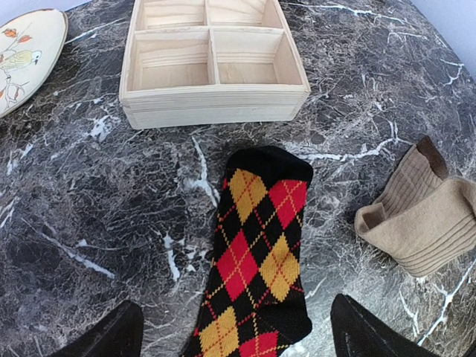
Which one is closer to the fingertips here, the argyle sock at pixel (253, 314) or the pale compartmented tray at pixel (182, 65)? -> The argyle sock.
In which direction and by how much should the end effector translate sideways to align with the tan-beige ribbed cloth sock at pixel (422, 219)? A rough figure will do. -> 16 cm right.
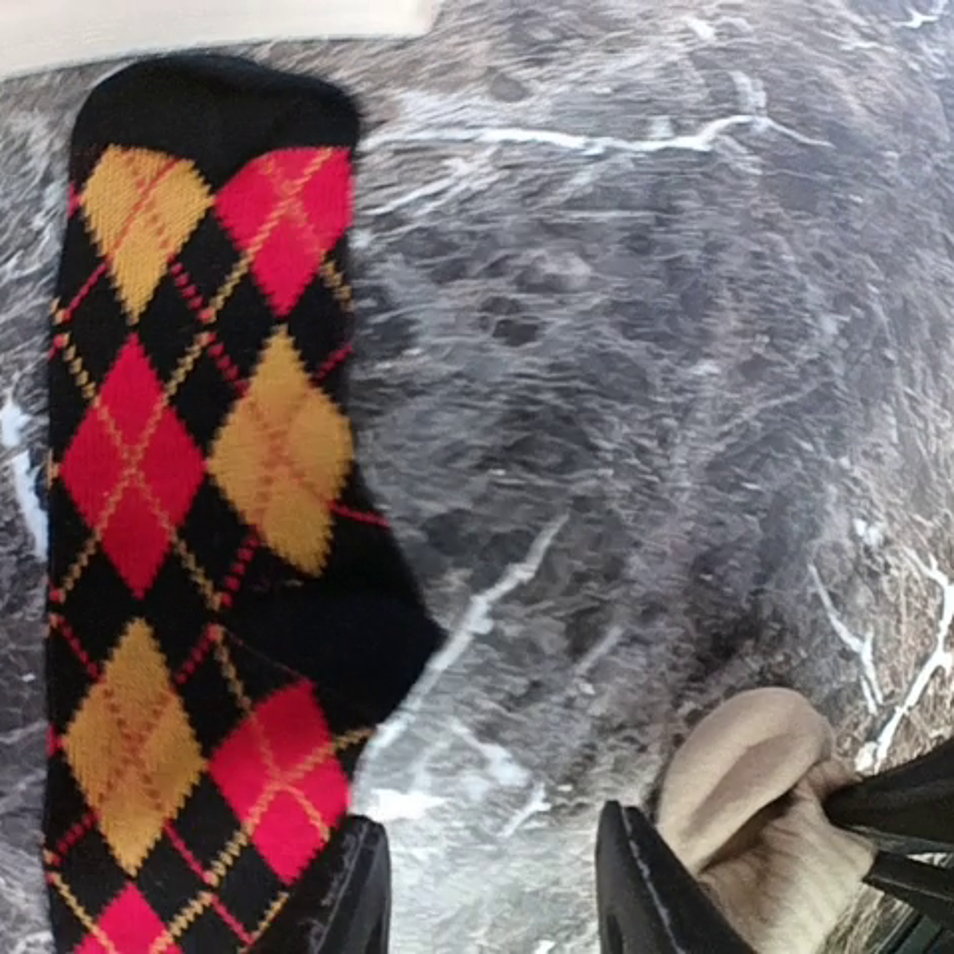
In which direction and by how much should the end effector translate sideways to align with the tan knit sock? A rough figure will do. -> 8 cm right.
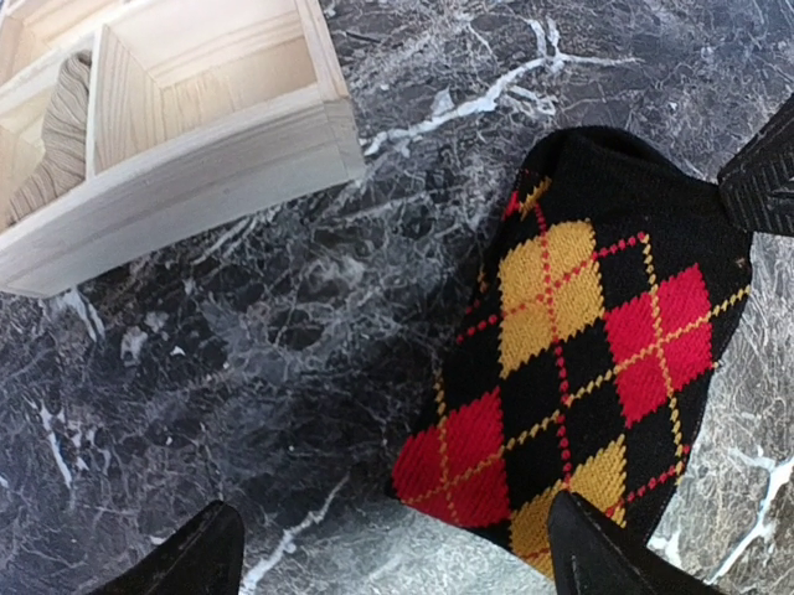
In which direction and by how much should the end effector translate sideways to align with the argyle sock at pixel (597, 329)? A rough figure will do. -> 6 cm right.
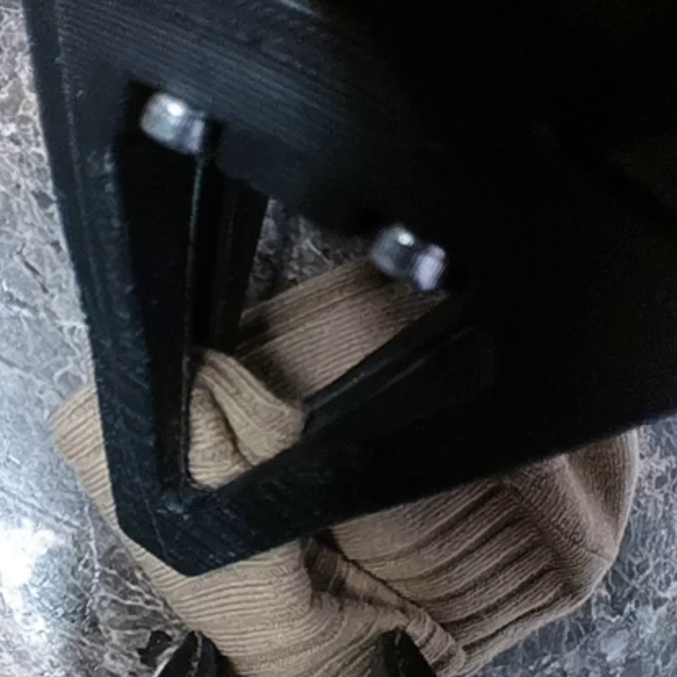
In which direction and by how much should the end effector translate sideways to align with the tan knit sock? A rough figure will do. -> 3 cm right.
